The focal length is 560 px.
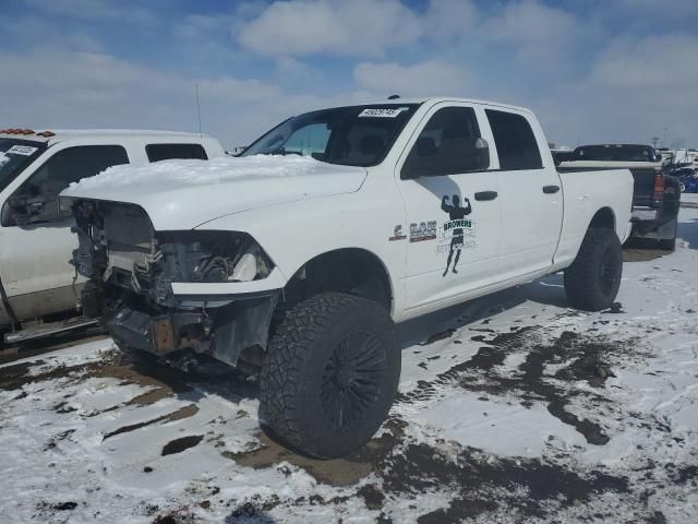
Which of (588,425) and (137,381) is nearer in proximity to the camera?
(588,425)

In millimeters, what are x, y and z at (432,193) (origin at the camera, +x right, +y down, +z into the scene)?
(532, -434, 3564)

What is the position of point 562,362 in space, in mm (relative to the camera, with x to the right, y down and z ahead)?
(1676, 793, 4398)

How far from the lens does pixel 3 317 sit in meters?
4.57

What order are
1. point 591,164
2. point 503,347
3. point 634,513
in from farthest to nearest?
point 591,164 > point 503,347 > point 634,513

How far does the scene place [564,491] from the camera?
274 centimetres

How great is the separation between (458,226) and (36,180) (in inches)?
139

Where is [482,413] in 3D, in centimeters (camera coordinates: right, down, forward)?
(84, 95, 352)

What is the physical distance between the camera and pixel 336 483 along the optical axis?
9.15 feet

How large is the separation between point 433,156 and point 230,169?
49.7 inches

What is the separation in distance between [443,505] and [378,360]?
84 centimetres

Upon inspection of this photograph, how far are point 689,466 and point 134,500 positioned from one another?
282 centimetres

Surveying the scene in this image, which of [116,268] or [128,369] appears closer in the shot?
[116,268]

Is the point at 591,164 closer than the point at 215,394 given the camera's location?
No

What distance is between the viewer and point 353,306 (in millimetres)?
2986

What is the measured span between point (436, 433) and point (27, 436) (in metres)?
2.38

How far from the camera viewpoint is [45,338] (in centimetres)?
499

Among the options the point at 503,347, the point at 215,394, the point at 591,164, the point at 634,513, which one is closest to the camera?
the point at 634,513

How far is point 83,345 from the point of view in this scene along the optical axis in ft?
16.0

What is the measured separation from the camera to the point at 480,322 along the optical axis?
5469 mm

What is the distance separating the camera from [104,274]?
3.27m

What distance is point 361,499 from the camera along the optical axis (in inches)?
105

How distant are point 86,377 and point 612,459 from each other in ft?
11.6
